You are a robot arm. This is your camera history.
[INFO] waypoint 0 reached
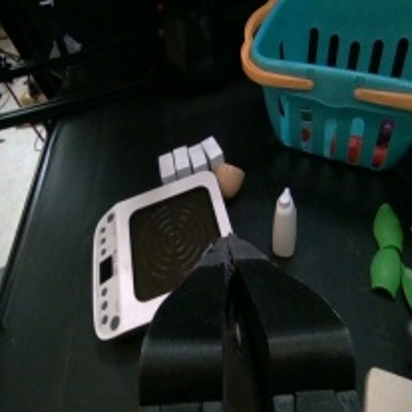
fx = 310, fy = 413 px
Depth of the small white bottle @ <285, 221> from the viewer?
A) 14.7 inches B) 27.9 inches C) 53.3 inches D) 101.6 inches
A) 14.7 inches
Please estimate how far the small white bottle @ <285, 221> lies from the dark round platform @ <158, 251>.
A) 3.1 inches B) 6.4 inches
B) 6.4 inches
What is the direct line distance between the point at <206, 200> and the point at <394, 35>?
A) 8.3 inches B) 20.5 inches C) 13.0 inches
C) 13.0 inches
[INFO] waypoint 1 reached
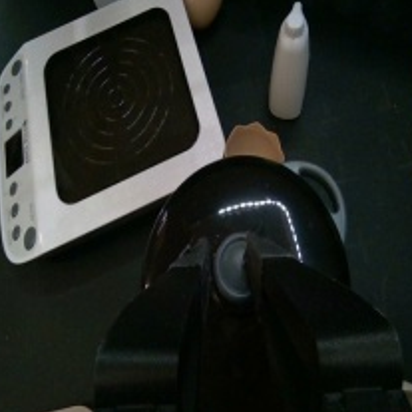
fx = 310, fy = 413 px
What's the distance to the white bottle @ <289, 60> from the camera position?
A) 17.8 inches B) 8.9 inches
B) 8.9 inches
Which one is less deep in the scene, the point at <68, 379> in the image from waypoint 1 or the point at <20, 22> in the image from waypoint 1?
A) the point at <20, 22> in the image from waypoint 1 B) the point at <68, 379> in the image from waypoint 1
B) the point at <68, 379> in the image from waypoint 1
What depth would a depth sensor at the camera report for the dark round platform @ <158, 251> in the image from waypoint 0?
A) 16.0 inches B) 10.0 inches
A) 16.0 inches
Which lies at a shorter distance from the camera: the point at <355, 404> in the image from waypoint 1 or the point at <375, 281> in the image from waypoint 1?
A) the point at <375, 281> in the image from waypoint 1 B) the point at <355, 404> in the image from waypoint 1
B) the point at <355, 404> in the image from waypoint 1
